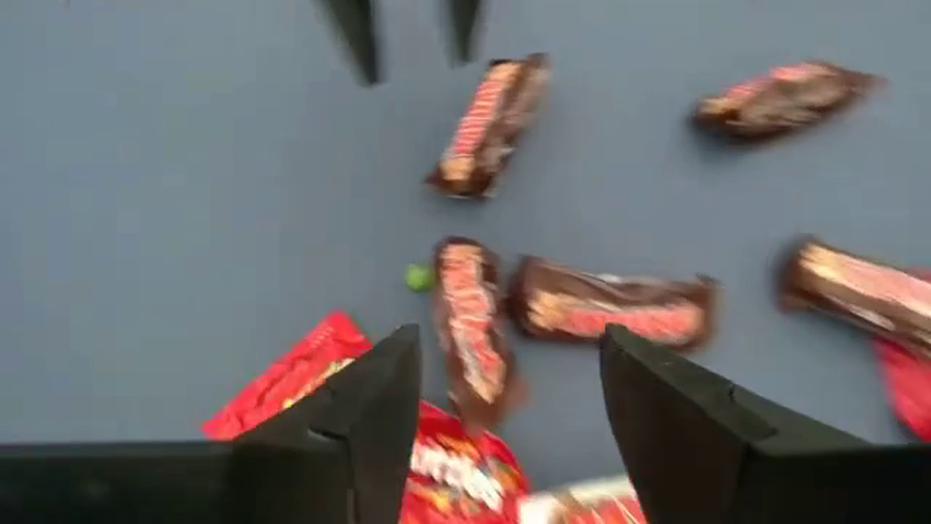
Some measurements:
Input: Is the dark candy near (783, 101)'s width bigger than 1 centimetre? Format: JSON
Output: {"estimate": true}
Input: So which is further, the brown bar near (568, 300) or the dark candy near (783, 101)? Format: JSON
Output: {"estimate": "dark candy"}
